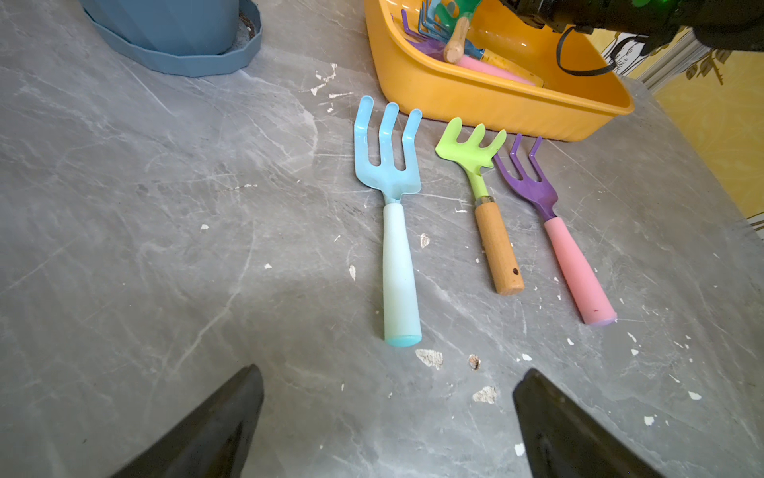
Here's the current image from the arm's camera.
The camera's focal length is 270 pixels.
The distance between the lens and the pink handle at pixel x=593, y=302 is 0.243 metres.
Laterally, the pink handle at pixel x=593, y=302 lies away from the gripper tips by 0.191 metres to the right.
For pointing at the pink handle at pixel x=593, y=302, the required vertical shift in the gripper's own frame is down.
